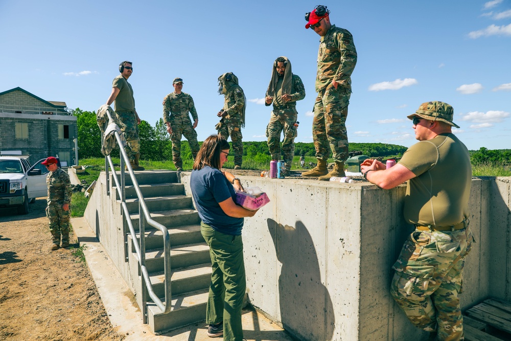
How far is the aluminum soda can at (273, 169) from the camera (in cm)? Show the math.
Endpoints: (273, 160), (273, 178)
Actual size: about 23.0 cm
Size in pixels = 178 - 160 = 18 px
Focal length: about 310 px
Depth = focal length * actual size / size in pixels = 310 * 23.0 / 18 = 396.1 cm
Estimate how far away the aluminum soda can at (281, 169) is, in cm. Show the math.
Endpoints: (281, 160), (281, 178)
Actual size: about 23.5 cm
Size in pixels = 178 - 160 = 18 px
Depth = focal length * actual size / size in pixels = 310 * 23.5 / 18 = 404.7 cm
